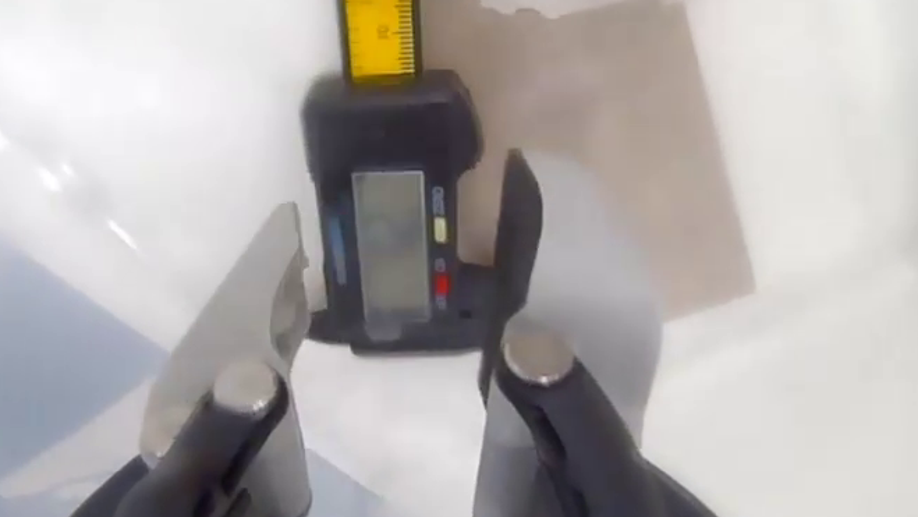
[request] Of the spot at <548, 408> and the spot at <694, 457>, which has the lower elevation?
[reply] The spot at <694, 457>
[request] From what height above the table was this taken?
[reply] 13.5 cm
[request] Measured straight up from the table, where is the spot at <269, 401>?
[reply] 7.7 cm
